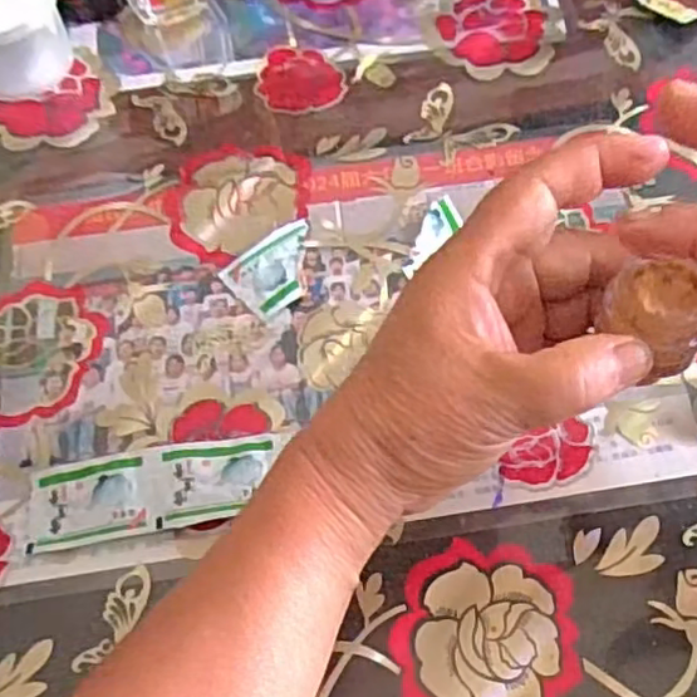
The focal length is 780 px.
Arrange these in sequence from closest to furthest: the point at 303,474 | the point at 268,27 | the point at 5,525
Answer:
the point at 303,474 < the point at 5,525 < the point at 268,27

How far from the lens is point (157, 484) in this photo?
13.21 inches

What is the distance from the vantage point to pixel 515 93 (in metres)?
0.451

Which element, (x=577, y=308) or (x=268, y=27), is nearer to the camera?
(x=577, y=308)

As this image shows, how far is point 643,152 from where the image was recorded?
0.789 ft

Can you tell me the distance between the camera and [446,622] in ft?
0.953

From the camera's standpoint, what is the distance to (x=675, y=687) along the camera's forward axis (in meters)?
0.261

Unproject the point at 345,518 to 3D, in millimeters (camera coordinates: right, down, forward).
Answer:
(-1, 54, 244)

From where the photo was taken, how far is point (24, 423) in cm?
37.0

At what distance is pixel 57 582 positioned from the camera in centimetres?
32.3

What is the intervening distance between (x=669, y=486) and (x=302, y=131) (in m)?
0.268

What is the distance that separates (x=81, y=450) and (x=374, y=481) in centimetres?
17.1

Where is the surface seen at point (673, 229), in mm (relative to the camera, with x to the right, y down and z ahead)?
(90, -32, 216)

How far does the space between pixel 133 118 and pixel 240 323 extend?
149 millimetres

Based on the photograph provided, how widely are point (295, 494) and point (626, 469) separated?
0.150 m

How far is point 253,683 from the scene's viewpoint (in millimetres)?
224

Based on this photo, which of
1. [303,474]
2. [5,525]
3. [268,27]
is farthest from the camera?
[268,27]

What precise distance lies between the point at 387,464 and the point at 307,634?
0.059m

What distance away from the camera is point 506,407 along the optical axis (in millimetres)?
226

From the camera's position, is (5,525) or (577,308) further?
(5,525)

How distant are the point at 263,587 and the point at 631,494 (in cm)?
16.1

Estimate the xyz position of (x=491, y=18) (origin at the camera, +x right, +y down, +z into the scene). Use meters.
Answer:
(0.085, -0.181, 0.486)
